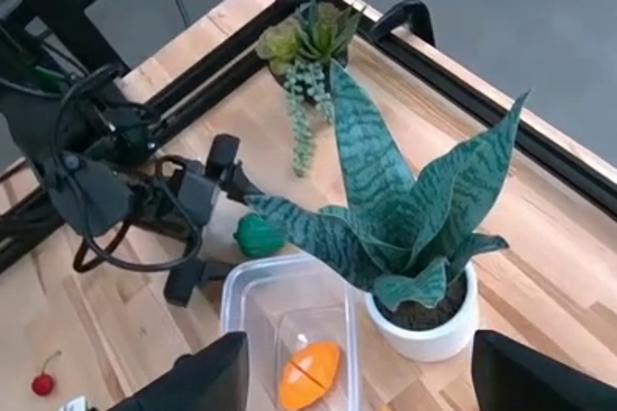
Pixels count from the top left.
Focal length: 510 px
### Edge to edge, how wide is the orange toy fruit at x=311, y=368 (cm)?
4.8

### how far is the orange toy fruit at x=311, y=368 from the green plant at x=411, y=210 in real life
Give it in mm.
187

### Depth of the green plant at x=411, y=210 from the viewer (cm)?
36.5

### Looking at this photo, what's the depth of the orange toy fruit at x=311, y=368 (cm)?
47.2

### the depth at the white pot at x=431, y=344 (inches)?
16.6

